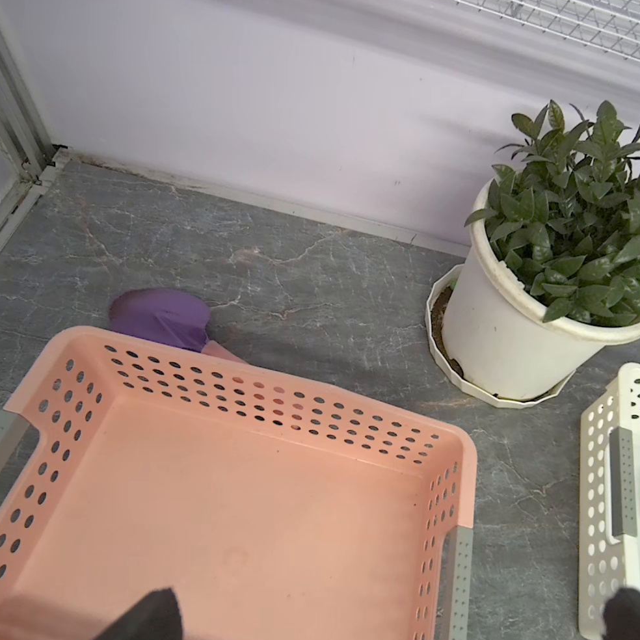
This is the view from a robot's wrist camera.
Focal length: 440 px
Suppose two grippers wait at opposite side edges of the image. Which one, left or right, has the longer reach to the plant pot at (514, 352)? left
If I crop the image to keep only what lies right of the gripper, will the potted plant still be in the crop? yes
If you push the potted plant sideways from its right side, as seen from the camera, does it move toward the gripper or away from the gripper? toward the gripper
